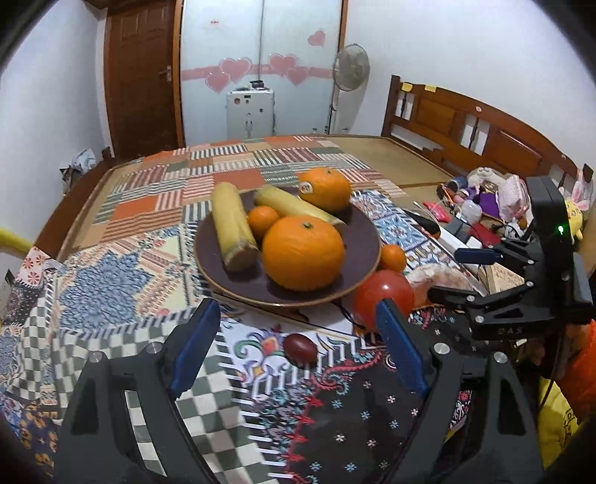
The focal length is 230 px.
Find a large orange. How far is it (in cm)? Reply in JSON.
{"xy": [303, 247], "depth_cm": 16.3}
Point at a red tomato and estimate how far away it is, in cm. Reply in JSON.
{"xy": [386, 283], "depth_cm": 16.0}
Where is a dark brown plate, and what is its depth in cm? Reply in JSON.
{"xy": [251, 286], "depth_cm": 19.1}
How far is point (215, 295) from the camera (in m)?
0.197
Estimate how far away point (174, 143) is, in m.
2.167
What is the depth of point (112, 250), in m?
0.233
